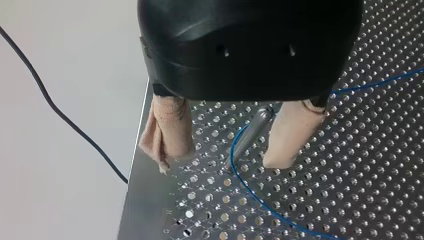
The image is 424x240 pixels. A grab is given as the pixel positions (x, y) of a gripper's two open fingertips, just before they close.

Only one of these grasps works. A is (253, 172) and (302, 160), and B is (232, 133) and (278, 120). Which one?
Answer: B

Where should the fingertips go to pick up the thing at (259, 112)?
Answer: [[228, 110], [284, 146]]

